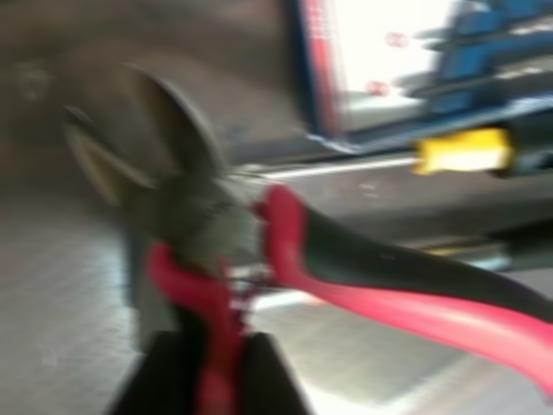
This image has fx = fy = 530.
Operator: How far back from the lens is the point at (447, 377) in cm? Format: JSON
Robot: {"estimate_cm": 18}
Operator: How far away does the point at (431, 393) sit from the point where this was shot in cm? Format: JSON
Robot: {"estimate_cm": 18}
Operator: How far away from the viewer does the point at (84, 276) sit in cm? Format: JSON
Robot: {"estimate_cm": 13}
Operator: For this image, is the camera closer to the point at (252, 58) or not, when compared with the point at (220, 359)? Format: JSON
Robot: {"estimate": false}
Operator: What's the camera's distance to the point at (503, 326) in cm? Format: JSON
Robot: {"estimate_cm": 9}
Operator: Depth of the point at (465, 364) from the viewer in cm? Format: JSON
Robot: {"estimate_cm": 18}
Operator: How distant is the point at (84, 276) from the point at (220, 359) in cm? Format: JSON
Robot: {"estimate_cm": 7}
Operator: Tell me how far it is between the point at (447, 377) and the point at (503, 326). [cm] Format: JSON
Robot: {"estimate_cm": 10}
